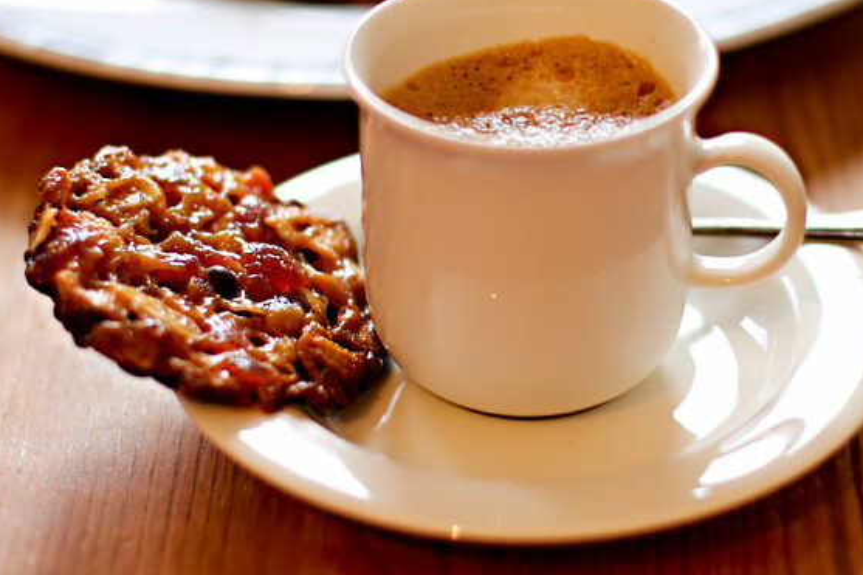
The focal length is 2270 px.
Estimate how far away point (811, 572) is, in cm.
40.6
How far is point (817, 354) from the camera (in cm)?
42.8
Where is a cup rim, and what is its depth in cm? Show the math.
Location: (519, 146)
Edges: (346, 78), (715, 78)
Apparent size = 715 − 346 = 369 px
Physical size ≈ 6.5 cm
Depth = focal length × physical size ÷ apparent size = 2270 × 6.5 ÷ 369 = 40.0 cm
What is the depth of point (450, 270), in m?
0.411
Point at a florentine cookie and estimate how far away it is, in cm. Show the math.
Location: (203, 281)
Edges: (39, 206), (383, 361)
Apparent size = √((383 − 39)² + (361 − 206)²) = 377 px
Physical size ≈ 7.0 cm
Depth = focal length × physical size ÷ apparent size = 2270 × 7.0 ÷ 377 = 42.1 cm
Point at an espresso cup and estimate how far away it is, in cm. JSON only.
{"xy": [539, 213], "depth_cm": 40.1}
